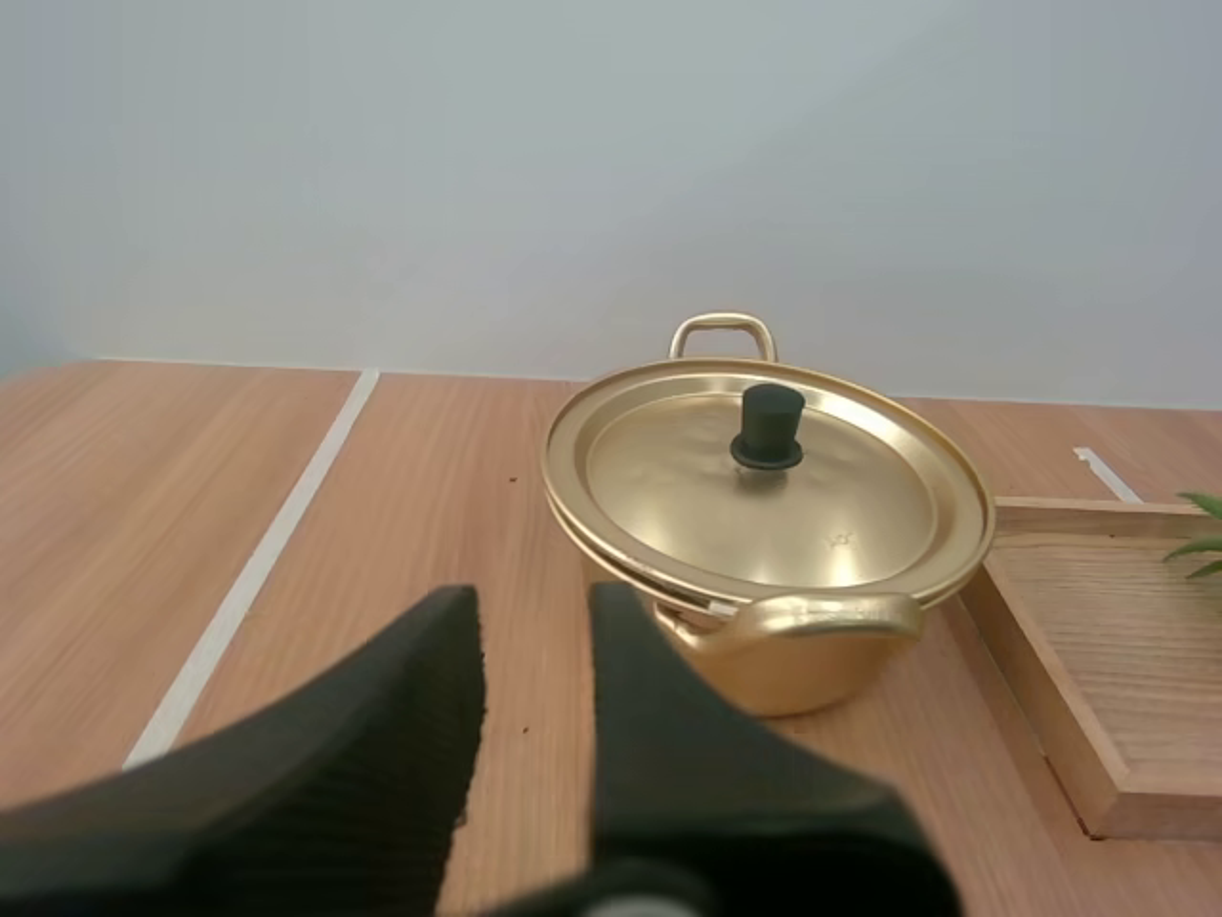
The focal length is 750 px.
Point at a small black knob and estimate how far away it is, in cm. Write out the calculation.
Location: (766, 447)
Edge pixels: (765, 469), (769, 385)
Size in pixels = sqrt((769 - 765)^2 + (469 - 385)^2) = 84 px
Actual size: about 3.1 cm
Distance = focal length * actual size / size in pixels = 750 * 3.1 / 84 = 27.7 cm
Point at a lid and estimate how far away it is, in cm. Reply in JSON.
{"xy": [736, 482], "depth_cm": 26.7}
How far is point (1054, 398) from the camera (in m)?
0.508
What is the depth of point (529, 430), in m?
0.440
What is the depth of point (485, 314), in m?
0.469
